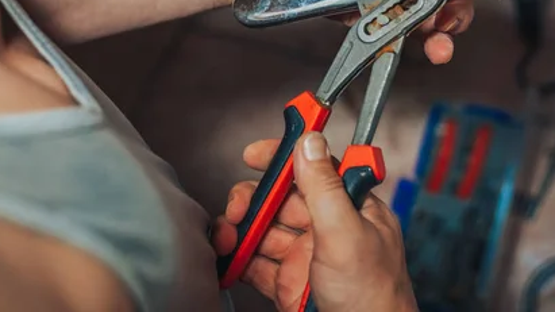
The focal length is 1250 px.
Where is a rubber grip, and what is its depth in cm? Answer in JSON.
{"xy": [272, 185], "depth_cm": 71.7}
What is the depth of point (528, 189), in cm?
103.6
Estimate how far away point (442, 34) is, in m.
0.755
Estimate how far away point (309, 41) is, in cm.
112.4
